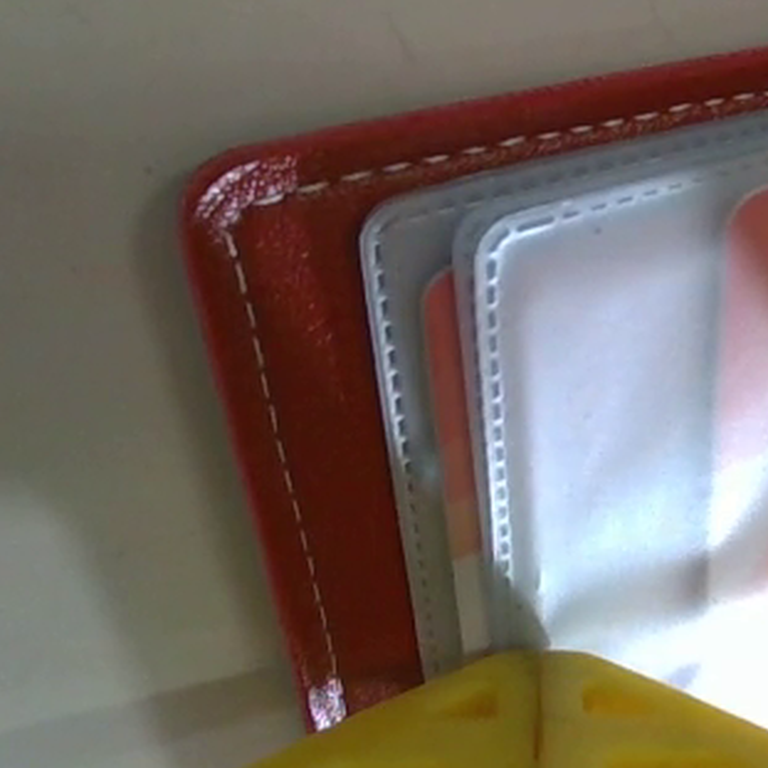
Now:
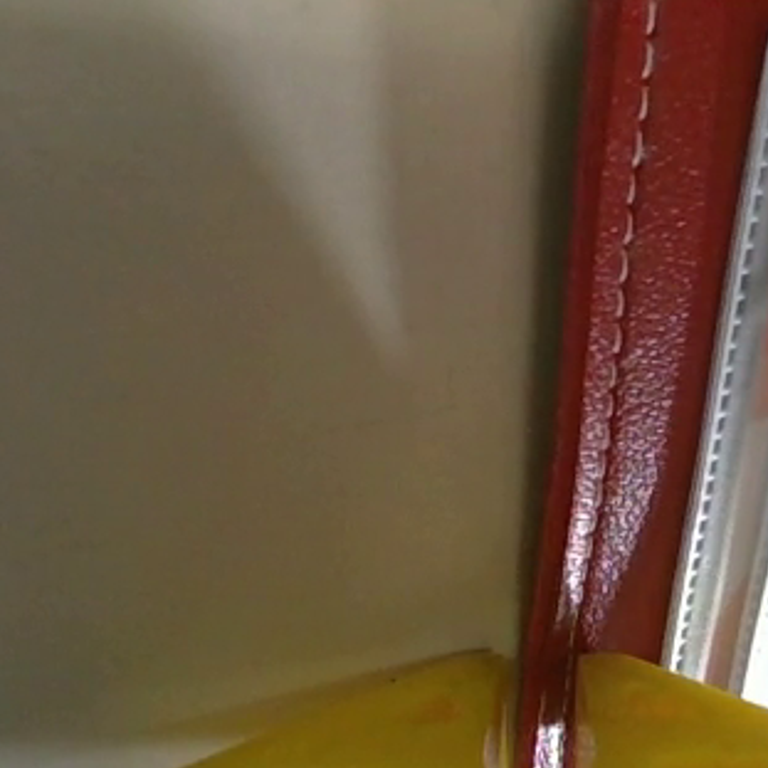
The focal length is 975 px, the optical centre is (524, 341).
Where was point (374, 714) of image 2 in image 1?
on the gripper
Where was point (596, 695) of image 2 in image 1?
on the gripper
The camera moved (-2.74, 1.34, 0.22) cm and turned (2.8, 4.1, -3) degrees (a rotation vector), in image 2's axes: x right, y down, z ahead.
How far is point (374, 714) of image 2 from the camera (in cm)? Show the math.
In image 1: it moves with the camera, so can't triangulate
Depth ≈ 7.7 cm
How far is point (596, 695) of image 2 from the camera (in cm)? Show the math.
In image 1: it moves with the camera, so can't triangulate
Depth ≈ 8.0 cm
